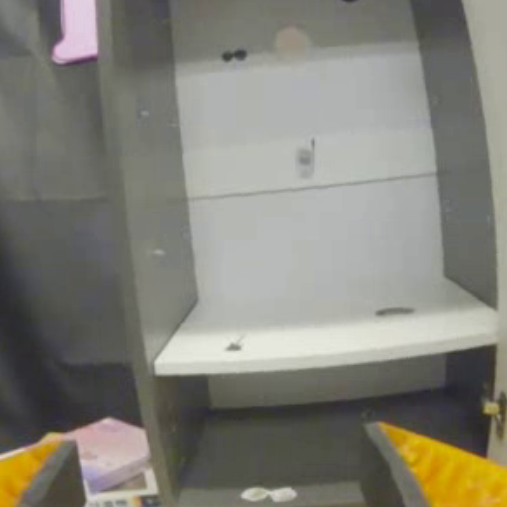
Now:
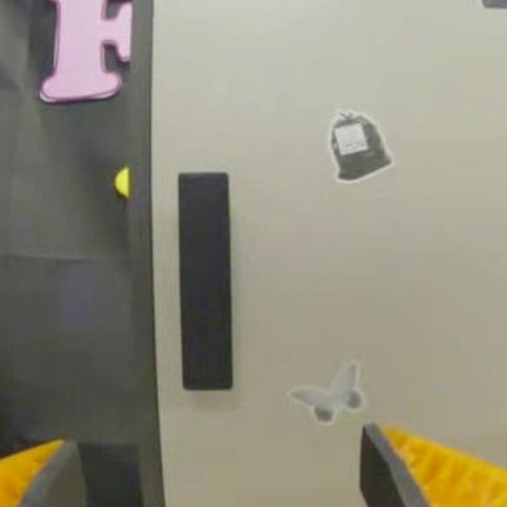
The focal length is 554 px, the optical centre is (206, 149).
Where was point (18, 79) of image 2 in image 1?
[31, 46]
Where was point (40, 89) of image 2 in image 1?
[52, 53]
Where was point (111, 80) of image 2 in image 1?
[98, 45]
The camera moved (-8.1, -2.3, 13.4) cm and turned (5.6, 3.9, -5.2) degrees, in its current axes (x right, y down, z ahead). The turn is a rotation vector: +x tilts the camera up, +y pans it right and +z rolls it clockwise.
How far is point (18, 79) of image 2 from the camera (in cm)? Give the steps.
In image 1: (31, 46)
Lens distortion: too large to triangulate
Depth ≈ 112.5 cm
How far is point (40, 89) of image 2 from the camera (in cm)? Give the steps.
In image 1: (52, 53)
Lens distortion: too large to triangulate
Depth ≈ 111.8 cm
